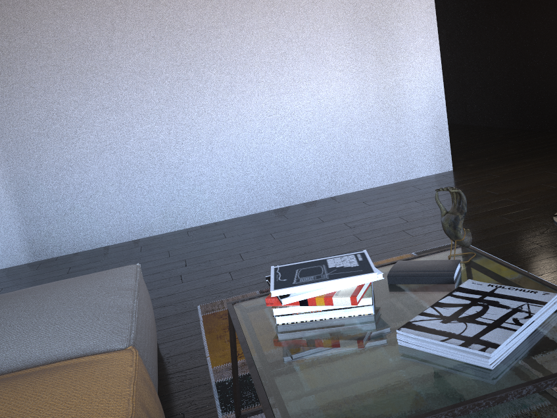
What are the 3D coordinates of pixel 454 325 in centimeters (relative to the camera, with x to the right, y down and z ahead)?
(37, 24, 121)

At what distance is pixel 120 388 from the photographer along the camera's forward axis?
1.37 metres

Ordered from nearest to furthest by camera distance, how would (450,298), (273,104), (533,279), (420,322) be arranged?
1. (420,322)
2. (450,298)
3. (533,279)
4. (273,104)

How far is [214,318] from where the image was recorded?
2.63 meters

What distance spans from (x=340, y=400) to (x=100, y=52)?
12.0 feet

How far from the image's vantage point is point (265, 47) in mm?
4370

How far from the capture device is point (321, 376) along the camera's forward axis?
3.85ft

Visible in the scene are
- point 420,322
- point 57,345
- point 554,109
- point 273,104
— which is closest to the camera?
point 420,322

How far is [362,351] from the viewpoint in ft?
4.08

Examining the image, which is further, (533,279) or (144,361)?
(144,361)

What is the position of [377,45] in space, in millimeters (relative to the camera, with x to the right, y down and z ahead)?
(778, -1277, 4541)

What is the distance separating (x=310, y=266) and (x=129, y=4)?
323 cm

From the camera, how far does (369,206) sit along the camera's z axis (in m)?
4.16

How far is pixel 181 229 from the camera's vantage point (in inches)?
177

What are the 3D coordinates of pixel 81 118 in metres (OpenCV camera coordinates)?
(-1.40, -0.64, 4.21)

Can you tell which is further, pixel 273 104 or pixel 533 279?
pixel 273 104

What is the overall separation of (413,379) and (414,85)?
12.8 feet

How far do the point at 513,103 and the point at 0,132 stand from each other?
5091 millimetres

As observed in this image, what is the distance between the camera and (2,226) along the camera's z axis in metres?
4.23

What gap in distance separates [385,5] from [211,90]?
1.50 m

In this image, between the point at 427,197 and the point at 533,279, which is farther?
the point at 427,197

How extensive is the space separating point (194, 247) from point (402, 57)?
2226 millimetres

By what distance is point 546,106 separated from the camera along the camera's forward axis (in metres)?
5.83
